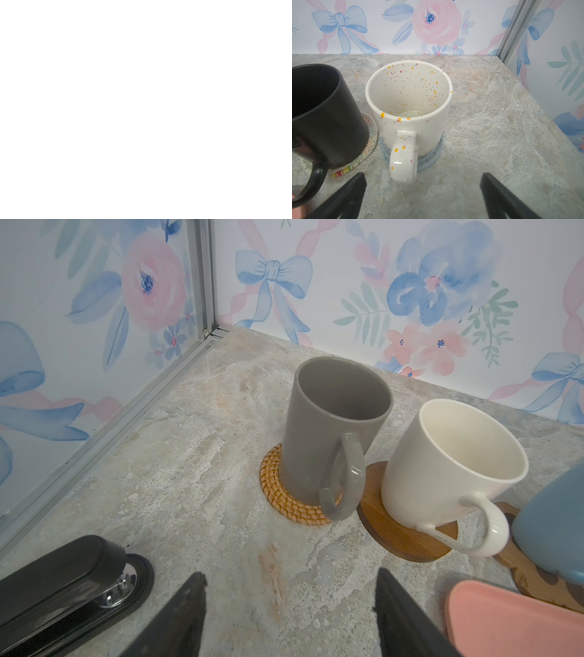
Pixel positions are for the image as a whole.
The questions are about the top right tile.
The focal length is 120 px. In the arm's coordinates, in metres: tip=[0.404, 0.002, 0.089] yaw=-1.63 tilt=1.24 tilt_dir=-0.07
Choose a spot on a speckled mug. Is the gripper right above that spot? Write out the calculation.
Speckled mug: pixel (409, 106)
Spot straight below the gripper: (423, 201)
Error right in the image ~ -0.026 m
Error up in the image ~ 0.116 m
Image right, in the arm's axes = (cos(yaw), sin(yaw)) = (cos(-1.63), sin(-1.63)) = (-0.059, -0.998)
Image up, in the arm's axes = (-sin(yaw), cos(yaw)) = (0.998, -0.059)
Move = error right * image right + error up * image up = -0.026 * (-0.059, -0.998) + 0.116 * (0.998, -0.059) = (0.117, 0.019) m
New position = tip + move = (0.404, 0.002) + (0.117, 0.019) = (0.521, 0.021) m
Distance to move = sqrt(0.117**2 + 0.019**2) = 0.119 m
Lined up (within 0.02 m)? 0.119 >= 0.02, so no
